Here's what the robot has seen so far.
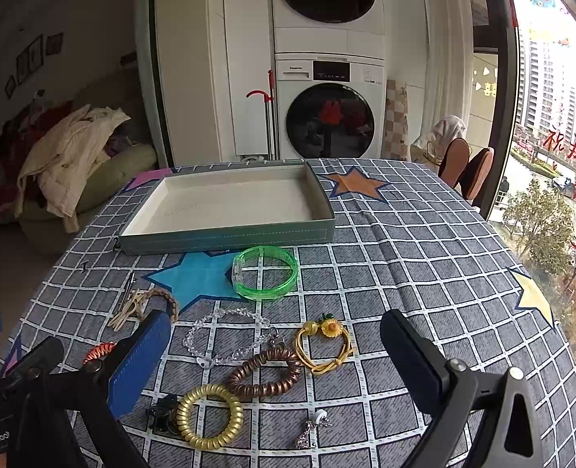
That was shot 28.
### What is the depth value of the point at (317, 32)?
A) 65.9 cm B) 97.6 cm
B

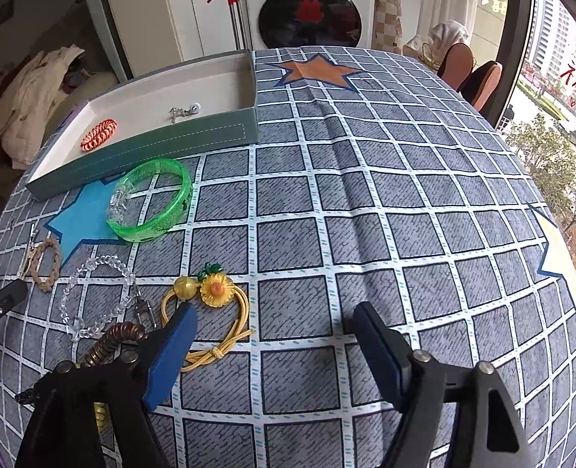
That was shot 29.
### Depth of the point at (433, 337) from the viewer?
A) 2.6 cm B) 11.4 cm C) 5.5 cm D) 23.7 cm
B

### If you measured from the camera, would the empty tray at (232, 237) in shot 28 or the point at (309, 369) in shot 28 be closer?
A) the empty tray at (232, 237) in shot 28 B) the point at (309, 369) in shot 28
B

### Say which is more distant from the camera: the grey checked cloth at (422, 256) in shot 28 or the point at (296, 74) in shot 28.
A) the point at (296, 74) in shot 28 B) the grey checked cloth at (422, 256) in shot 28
A

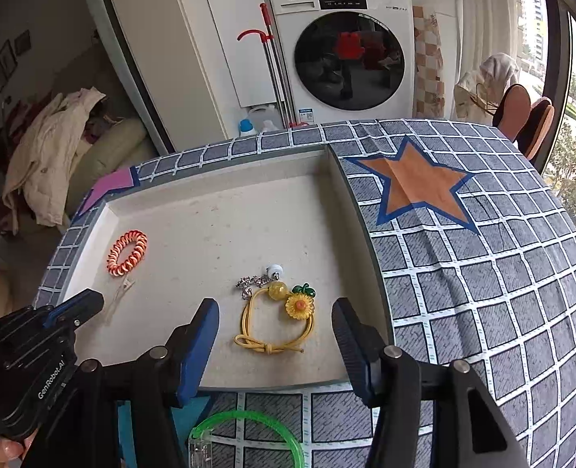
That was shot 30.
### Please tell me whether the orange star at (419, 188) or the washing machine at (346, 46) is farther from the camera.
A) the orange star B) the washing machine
B

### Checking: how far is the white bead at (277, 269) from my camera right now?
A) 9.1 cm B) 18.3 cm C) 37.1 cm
B

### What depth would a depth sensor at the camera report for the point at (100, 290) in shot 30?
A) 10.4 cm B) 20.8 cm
B

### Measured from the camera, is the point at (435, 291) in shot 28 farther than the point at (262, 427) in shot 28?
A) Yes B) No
A

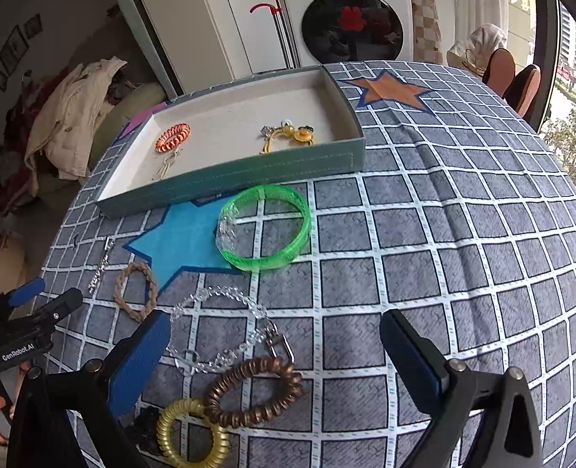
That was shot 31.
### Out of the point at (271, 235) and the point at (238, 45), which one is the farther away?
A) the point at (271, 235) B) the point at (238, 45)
B

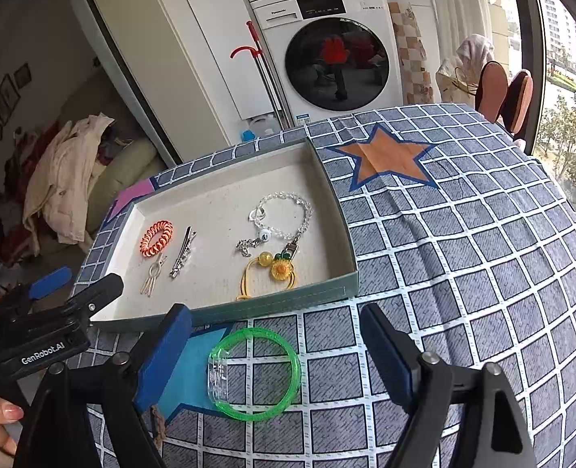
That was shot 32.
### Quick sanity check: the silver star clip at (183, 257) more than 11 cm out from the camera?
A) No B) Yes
B

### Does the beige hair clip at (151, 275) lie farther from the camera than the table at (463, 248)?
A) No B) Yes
B

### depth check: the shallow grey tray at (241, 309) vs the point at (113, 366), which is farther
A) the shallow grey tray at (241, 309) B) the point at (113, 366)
A

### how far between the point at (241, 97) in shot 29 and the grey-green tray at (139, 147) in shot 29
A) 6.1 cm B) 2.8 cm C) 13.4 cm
C

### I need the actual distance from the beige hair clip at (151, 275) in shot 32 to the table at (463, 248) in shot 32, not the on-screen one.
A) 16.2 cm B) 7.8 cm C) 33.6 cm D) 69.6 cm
C

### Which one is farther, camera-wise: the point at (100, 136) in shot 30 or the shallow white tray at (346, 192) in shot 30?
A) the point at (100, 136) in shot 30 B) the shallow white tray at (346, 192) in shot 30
A

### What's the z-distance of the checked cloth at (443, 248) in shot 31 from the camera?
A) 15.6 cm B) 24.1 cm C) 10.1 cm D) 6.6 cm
A

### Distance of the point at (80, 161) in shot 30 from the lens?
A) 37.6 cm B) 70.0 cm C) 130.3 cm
B

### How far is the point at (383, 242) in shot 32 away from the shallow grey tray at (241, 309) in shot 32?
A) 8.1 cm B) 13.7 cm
B

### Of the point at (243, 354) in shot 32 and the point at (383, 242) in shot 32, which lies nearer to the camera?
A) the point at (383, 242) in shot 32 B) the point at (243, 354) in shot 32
B

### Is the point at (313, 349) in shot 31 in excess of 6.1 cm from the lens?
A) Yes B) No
A

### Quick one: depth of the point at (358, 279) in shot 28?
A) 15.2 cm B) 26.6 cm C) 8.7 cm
B

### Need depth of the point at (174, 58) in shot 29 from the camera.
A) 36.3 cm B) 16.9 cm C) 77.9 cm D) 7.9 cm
C

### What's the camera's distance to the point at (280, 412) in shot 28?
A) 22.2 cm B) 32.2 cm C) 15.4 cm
C

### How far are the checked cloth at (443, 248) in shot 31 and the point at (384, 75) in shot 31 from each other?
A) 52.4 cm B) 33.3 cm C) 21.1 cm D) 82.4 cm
B

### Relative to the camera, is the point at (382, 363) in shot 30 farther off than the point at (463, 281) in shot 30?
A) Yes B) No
B

